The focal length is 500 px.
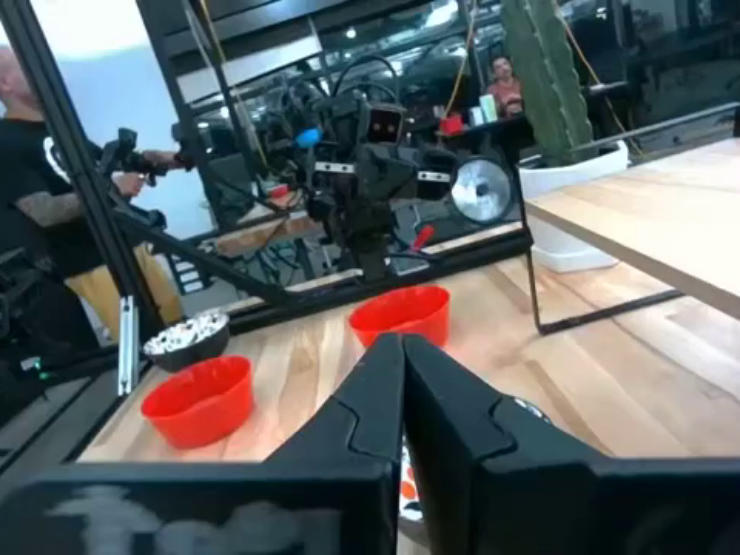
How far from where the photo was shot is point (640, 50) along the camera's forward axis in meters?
3.335

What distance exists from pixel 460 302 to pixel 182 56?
2.787 meters

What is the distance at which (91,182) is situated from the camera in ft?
2.338

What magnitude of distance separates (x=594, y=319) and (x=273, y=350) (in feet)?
1.338

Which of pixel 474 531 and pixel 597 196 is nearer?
pixel 474 531

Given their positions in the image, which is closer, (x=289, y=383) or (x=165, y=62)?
(x=289, y=383)

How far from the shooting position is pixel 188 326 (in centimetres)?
71.5

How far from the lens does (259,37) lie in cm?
298.3

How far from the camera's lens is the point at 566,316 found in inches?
21.01

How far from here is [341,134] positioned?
63.6 cm

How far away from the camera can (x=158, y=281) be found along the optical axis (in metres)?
0.846

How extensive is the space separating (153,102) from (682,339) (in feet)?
9.445

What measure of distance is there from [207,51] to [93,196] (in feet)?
8.232

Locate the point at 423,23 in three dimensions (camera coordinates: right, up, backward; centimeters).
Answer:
(34.8, 165.8, -326.6)

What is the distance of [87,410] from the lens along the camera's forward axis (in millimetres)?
754

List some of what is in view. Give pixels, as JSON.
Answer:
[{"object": "person", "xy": [11, 139]}]

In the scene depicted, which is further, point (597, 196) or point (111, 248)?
point (111, 248)

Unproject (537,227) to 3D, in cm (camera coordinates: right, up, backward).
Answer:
(22.3, 6.7, -67.2)
